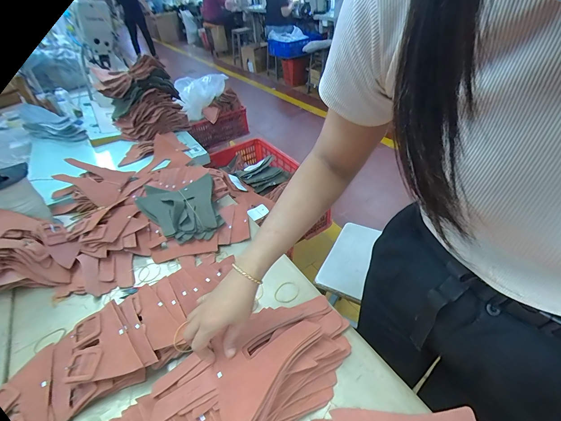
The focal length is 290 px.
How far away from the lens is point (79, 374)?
16.89 inches

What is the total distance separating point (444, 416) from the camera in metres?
0.39

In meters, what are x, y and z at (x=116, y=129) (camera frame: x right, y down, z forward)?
(-0.596, -0.295, 1.043)

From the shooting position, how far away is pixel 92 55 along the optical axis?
0.96 m

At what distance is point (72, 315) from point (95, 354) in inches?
6.39

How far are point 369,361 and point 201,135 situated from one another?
155.6cm

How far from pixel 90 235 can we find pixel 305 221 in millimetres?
505

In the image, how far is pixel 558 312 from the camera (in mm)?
273

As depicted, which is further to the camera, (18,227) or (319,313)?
(18,227)

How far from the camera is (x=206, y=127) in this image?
1702mm

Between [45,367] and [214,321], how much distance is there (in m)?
0.33

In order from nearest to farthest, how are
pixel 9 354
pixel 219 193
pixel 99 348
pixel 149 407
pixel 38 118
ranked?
1. pixel 149 407
2. pixel 99 348
3. pixel 9 354
4. pixel 219 193
5. pixel 38 118

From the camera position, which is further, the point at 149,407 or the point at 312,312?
the point at 312,312

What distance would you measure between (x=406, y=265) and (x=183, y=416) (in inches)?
14.44

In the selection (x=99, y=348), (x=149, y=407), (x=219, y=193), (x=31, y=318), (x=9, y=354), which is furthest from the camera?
(x=219, y=193)

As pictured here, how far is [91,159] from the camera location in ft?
3.83

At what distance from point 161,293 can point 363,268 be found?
0.58 meters

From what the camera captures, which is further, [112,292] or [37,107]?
[37,107]

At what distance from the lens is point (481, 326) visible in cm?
32.7

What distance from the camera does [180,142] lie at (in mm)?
1032

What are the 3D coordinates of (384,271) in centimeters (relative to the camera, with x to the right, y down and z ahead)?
(16.5, 9.6, 45.2)

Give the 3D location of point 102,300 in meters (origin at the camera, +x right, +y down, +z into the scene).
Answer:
(-0.359, 0.182, 0.578)

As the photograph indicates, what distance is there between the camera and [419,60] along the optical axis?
0.479 ft
